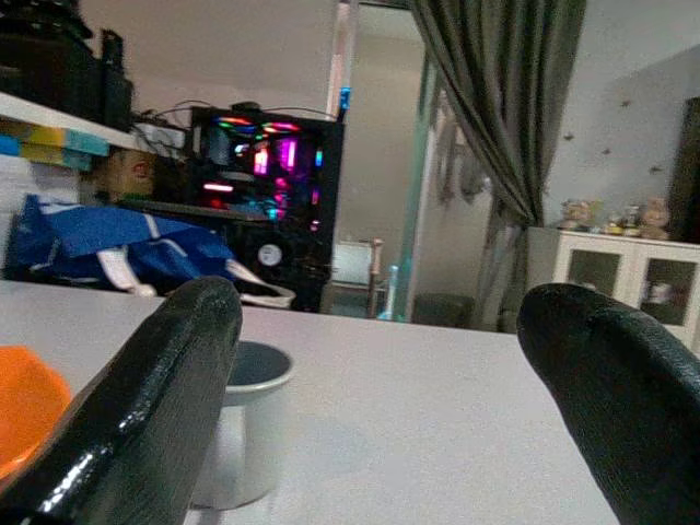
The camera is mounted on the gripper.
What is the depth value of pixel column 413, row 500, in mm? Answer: Pixel column 413, row 500 sits about 293 mm away.
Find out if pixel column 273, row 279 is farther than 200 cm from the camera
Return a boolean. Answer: False
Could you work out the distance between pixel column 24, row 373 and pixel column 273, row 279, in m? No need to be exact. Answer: About 0.74 m.
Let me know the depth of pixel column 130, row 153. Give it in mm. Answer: Roughly 1150 mm.
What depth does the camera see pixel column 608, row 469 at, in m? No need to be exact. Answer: The depth is 0.07 m.
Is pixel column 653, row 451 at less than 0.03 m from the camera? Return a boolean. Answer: False
